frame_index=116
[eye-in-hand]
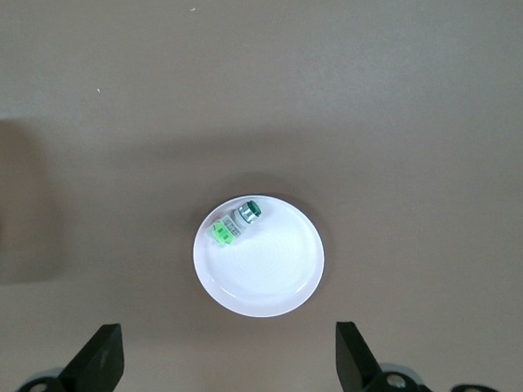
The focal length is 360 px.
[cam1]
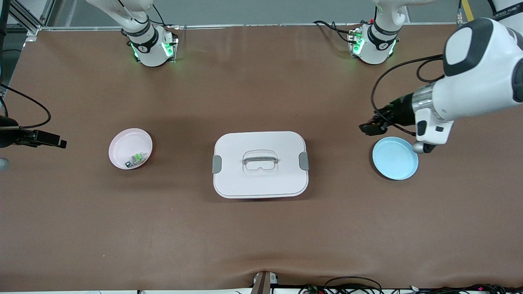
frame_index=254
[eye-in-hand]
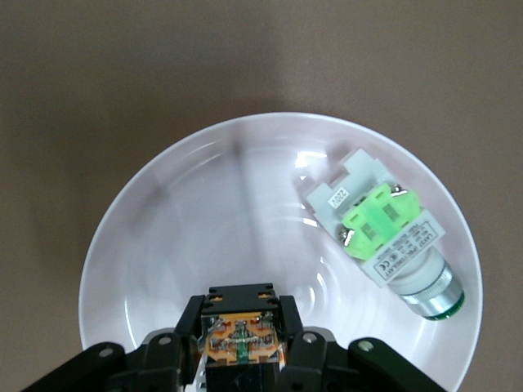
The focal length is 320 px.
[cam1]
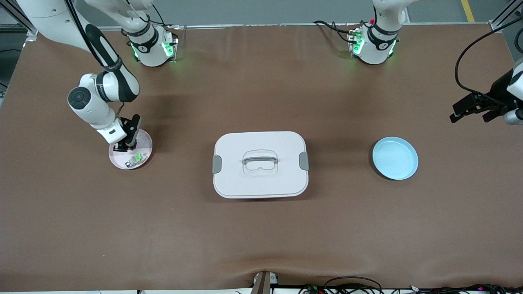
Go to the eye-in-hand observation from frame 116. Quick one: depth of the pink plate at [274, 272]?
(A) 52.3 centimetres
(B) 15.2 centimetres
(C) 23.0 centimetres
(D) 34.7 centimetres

A

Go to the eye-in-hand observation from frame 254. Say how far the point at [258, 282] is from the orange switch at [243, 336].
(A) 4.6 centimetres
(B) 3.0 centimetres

B

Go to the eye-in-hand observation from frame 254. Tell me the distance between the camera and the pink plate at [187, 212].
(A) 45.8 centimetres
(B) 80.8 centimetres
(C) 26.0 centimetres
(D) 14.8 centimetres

D

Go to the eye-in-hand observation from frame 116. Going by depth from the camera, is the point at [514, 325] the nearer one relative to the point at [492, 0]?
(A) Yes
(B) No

B

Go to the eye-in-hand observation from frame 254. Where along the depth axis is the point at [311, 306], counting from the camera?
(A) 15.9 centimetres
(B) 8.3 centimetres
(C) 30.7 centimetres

A

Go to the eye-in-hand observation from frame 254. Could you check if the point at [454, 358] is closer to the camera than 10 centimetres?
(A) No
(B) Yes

A

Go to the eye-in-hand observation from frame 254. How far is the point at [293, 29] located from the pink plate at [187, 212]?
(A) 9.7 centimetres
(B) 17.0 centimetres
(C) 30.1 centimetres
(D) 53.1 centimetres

A

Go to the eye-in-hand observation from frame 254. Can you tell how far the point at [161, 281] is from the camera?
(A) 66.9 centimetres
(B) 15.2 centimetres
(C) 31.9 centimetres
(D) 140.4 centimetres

B

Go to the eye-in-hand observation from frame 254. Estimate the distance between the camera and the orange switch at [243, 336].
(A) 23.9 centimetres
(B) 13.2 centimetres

B

